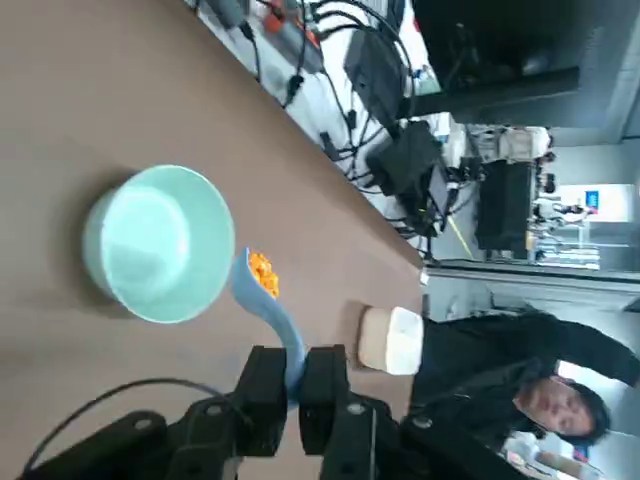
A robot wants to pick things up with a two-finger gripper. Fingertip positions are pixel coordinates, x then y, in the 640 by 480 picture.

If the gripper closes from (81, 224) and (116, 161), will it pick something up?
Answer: No

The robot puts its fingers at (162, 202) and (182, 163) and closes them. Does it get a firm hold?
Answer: Yes

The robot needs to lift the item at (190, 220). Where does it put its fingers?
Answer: [[180, 226], [185, 154]]

